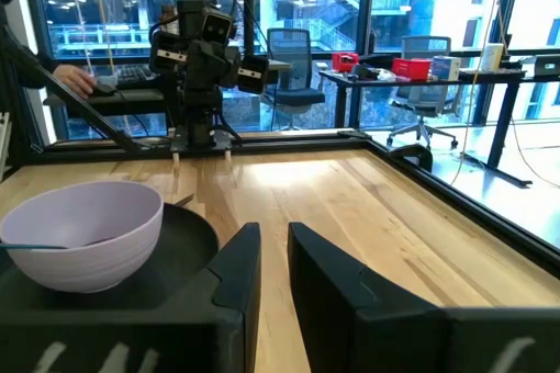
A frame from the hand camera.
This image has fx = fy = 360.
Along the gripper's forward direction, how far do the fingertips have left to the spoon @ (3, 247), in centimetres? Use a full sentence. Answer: The forward offset of the spoon @ (3, 247) from the gripper's fingertips along the gripper's axis is 14.9 cm.
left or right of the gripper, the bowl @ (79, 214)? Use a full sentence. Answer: To reach the bowl @ (79, 214), the hand has to go left.
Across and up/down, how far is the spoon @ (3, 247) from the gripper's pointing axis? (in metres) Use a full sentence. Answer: It's 0.204 m to the left and 0.098 m down in the gripper's frame.
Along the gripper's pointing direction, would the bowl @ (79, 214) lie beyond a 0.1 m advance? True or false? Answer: true
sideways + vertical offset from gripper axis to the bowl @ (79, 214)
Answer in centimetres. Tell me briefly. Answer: Go 19.7 cm to the left and 12.6 cm down.
